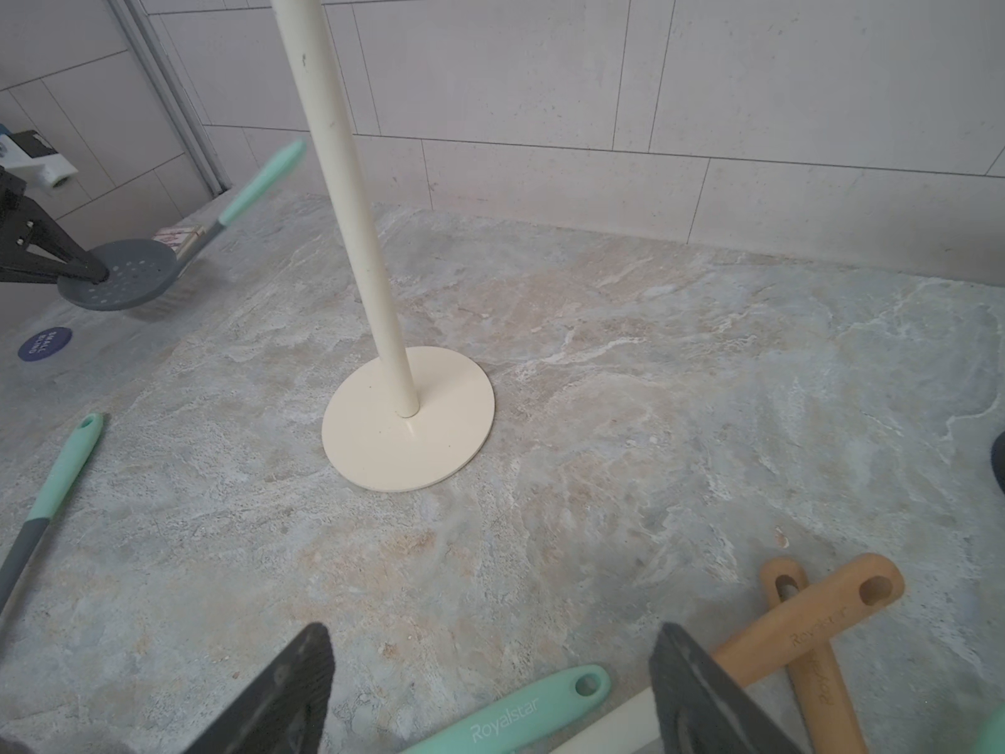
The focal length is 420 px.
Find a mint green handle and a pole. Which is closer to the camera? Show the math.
Mint green handle: at (78, 446), depth ≈ 35.6 cm
Pole: at (313, 56), depth ≈ 17.7 cm
Depths: 17.7 < 35.6
Answer: pole
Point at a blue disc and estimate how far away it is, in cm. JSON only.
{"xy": [53, 338], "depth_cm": 47.0}
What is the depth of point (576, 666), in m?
0.23
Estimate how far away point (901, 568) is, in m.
0.24
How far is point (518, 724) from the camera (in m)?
0.21
